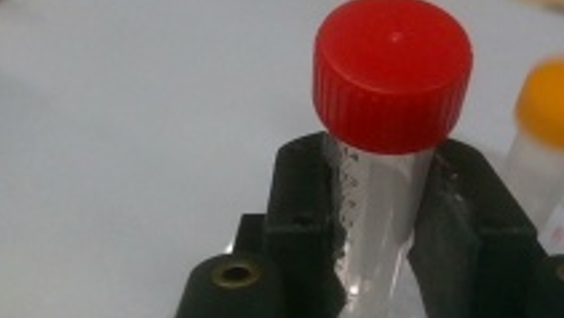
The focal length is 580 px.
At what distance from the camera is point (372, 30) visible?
0.203 feet

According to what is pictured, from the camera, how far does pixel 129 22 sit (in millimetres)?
344

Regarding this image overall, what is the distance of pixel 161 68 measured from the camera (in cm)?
31.7

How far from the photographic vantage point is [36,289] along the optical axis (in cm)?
23.7

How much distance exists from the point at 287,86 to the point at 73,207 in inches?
4.65

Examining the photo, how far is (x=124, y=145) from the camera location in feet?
0.929

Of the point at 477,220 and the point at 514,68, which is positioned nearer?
the point at 477,220

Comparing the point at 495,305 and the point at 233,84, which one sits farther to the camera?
the point at 233,84

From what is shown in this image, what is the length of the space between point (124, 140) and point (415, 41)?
0.241 metres

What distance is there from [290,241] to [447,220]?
0.074 ft

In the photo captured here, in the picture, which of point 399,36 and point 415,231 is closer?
point 399,36

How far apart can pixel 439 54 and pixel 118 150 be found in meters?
0.240

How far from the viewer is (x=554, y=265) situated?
0.234 feet

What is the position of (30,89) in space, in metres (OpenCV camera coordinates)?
(-0.131, -0.037, 0.312)

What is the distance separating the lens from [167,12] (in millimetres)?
349

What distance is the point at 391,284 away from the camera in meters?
0.098

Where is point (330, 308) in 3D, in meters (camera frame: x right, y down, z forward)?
(0.007, 0.020, 0.078)

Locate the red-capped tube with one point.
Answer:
[391,167]
